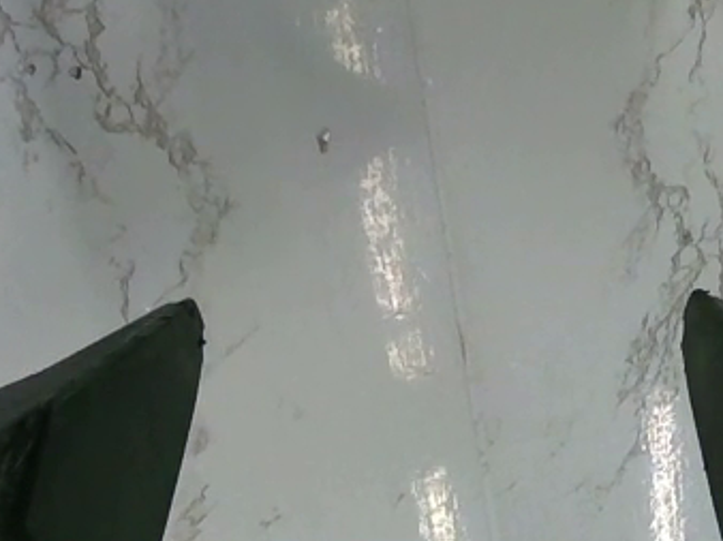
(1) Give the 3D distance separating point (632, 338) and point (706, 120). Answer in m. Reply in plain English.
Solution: A straight line from point (632, 338) to point (706, 120) would be 0.070 metres long.
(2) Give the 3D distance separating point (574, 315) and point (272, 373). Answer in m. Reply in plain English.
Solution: A straight line from point (574, 315) to point (272, 373) would be 0.089 metres long.
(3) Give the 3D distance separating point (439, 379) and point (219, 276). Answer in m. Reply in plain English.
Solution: A straight line from point (439, 379) to point (219, 276) would be 0.071 metres long.
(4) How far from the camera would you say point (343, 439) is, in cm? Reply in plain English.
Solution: The distance from the camera to point (343, 439) is 24.0 centimetres.
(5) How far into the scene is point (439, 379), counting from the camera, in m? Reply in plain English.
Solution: Looking through the camera, point (439, 379) is about 0.241 metres away.
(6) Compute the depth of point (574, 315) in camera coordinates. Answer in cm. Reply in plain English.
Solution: From the lens, point (574, 315) is about 24.6 centimetres away.
